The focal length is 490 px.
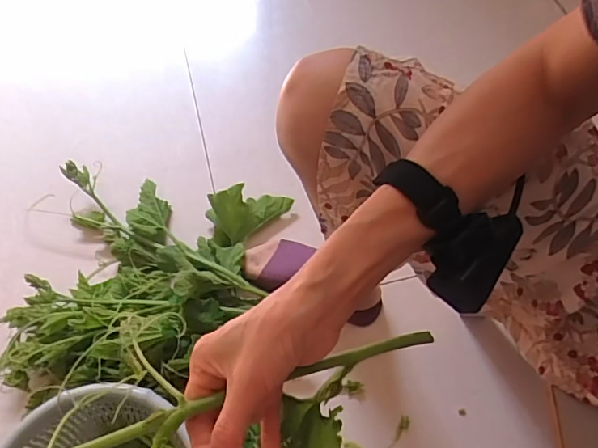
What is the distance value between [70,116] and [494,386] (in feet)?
2.974

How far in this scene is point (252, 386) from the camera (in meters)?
0.281

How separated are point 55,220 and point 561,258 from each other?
0.798 metres

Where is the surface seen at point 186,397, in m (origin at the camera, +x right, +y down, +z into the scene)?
(-0.071, 0.109, 0.306)

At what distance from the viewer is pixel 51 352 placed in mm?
687

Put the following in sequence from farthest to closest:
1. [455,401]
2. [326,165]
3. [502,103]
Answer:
[455,401] → [326,165] → [502,103]

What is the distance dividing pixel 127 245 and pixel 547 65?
688 millimetres

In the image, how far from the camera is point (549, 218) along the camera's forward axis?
40.1 cm

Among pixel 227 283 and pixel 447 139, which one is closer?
pixel 447 139

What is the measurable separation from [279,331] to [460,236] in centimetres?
13.5

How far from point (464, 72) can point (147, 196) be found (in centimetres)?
136.4

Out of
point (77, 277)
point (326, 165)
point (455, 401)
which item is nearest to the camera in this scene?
point (326, 165)

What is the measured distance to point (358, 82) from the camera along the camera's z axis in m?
0.360

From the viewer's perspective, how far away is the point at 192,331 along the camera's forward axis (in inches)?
26.10

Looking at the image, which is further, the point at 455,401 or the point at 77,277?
the point at 77,277

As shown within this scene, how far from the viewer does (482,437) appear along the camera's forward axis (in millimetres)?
705

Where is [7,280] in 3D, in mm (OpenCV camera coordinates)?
(-513, 99, 835)

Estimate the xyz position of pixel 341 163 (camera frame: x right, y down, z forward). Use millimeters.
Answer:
(33, -48, 392)

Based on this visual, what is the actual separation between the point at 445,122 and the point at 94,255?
692 mm

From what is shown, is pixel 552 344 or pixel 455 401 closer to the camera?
pixel 552 344

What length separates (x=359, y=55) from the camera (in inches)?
14.45

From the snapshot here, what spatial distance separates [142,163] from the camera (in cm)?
93.9

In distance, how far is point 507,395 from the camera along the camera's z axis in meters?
0.733
